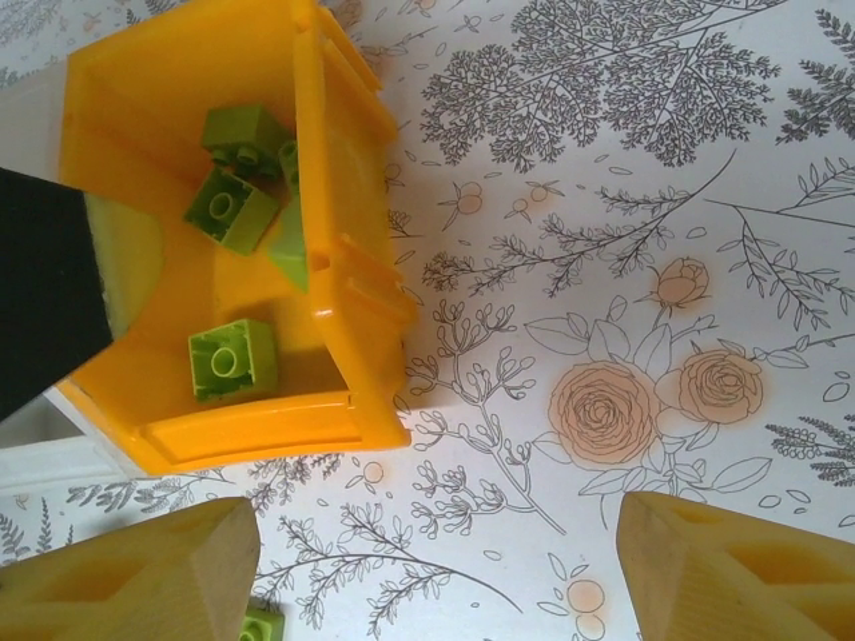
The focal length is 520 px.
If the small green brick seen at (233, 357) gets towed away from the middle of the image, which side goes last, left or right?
right

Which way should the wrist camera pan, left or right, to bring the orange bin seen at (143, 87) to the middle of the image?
left

